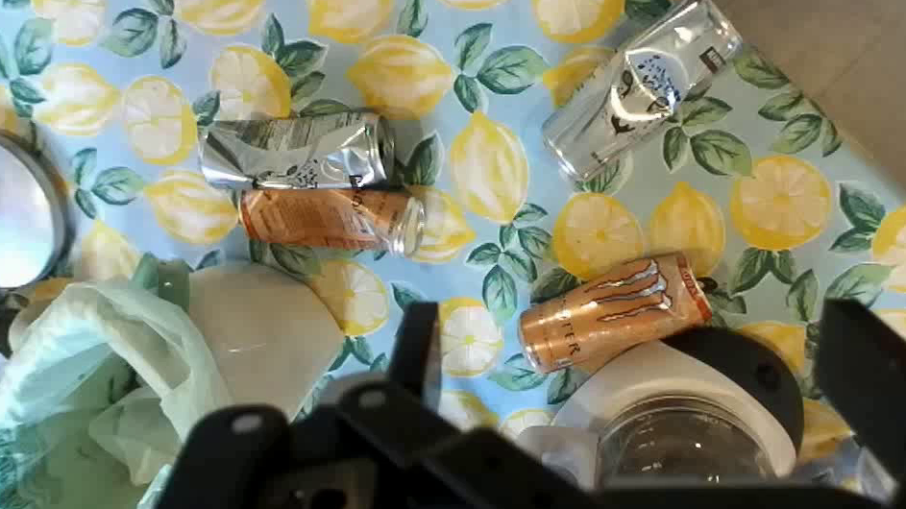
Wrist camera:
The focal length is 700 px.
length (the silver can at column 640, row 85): 15.1 centimeters
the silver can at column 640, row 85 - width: 6.2 centimeters
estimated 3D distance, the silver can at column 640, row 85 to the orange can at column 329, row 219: 28.3 centimeters
